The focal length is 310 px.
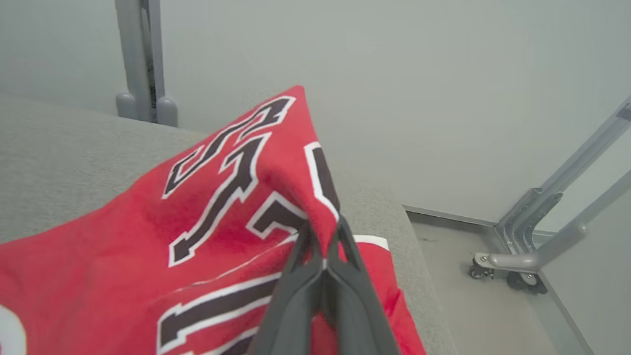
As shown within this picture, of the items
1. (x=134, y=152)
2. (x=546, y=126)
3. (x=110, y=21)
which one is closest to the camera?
(x=134, y=152)

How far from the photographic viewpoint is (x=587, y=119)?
64.5 centimetres

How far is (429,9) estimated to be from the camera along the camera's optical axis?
53.5 centimetres

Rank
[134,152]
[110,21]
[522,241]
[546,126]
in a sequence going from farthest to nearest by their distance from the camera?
[522,241]
[546,126]
[110,21]
[134,152]

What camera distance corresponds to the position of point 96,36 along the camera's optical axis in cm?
54.7

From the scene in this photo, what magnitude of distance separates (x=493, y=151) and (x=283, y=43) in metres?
0.520

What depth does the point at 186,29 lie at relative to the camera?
0.555 metres

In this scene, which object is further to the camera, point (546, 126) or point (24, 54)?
point (546, 126)

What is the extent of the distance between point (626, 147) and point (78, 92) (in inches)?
45.30

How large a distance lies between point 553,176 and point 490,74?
0.346 m

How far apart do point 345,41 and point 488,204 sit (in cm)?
55.9

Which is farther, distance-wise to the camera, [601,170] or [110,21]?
[601,170]

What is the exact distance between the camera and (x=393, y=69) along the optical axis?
1.943 ft

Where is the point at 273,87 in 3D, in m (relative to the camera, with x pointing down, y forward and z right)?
(-0.177, 0.612, -0.082)

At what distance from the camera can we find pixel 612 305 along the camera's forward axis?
1.801 ft

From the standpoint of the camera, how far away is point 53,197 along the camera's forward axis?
0.878 feet

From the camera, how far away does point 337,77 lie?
0.602m

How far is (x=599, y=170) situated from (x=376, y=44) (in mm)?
612

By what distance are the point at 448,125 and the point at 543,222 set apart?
43.3 cm

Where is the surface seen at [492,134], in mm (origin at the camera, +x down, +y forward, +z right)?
(-96, 671, 393)

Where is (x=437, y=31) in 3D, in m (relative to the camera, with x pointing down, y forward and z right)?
(-0.261, 0.555, 0.219)

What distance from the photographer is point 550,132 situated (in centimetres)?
66.6
